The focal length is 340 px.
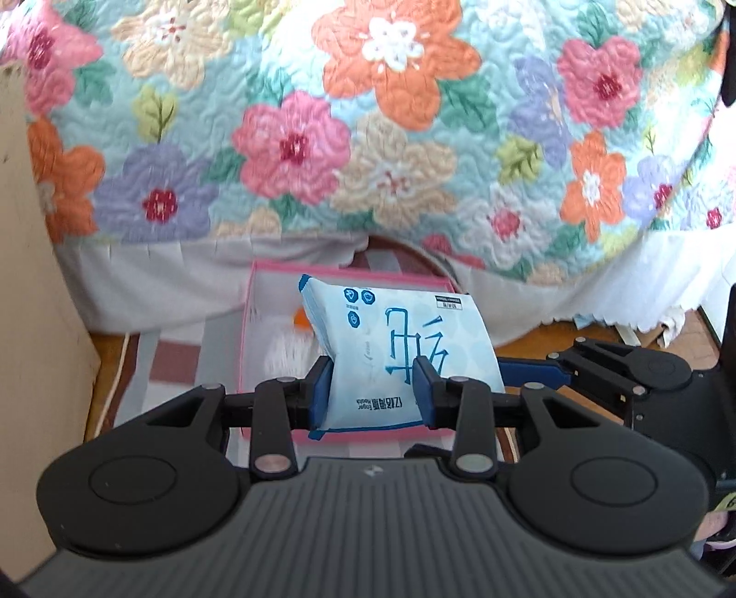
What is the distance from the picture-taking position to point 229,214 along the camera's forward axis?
42.3 centimetres

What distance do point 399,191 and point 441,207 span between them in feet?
0.190

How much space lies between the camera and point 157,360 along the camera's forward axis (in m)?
0.390

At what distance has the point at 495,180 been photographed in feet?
1.284

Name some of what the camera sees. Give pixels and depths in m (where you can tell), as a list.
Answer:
- pink box (258, 294)
- wipes packet (395, 349): 0.158 m

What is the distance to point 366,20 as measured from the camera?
0.899ft

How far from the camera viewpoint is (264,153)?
1.328ft

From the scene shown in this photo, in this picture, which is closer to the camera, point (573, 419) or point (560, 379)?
point (573, 419)

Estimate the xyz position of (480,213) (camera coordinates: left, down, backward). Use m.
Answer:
(-0.142, -0.095, -0.424)

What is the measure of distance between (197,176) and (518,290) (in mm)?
482

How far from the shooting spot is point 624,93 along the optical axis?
0.327m

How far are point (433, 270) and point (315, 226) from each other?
18.6 cm

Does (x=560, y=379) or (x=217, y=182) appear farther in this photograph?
(x=217, y=182)

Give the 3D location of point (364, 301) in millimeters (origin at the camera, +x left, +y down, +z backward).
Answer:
(3, 7, -158)

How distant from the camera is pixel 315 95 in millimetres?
350

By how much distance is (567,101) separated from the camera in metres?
0.360

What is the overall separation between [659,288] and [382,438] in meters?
0.614

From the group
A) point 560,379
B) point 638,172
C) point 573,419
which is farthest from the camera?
point 638,172
